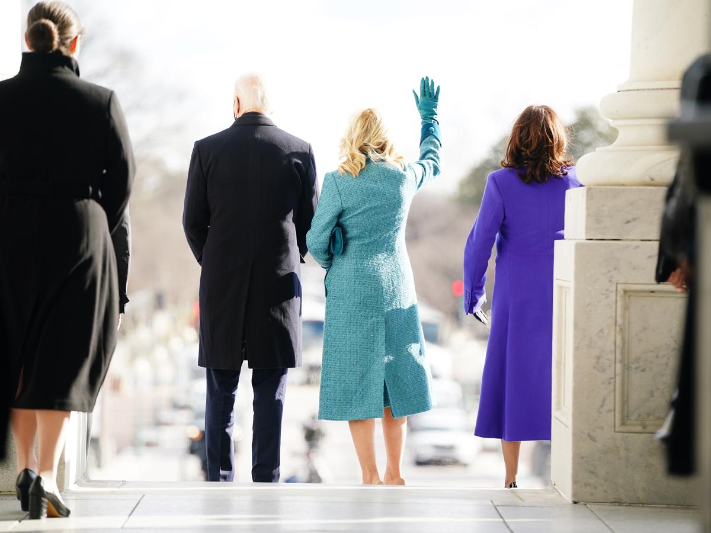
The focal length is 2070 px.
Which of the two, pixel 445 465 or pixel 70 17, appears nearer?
pixel 70 17

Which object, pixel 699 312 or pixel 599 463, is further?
pixel 599 463

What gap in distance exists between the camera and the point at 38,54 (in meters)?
6.97

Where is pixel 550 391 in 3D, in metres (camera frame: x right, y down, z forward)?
(0.88, 0.57, 9.41)

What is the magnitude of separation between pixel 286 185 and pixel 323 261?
1.26ft

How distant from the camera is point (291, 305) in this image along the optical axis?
9.41m

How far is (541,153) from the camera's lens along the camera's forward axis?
9.30 metres

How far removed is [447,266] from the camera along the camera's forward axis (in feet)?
248

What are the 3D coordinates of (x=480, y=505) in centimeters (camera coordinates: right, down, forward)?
(47, 90, 783)

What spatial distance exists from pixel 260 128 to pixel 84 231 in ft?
8.18

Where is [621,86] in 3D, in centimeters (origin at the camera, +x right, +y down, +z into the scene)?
(110, -74, 855)

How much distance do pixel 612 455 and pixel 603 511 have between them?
311mm

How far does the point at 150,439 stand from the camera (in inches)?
2692

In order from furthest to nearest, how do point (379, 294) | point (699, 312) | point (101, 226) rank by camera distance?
point (379, 294) → point (101, 226) → point (699, 312)

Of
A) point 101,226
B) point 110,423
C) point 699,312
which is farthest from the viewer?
point 110,423

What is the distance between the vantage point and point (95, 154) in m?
6.96

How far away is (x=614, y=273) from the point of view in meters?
7.81

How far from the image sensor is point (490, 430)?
957cm

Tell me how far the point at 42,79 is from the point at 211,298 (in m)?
2.53

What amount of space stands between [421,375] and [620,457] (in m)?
1.67

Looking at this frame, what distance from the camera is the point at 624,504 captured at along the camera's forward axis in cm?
780

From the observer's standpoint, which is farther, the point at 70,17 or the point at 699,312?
the point at 70,17

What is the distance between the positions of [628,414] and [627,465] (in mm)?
196
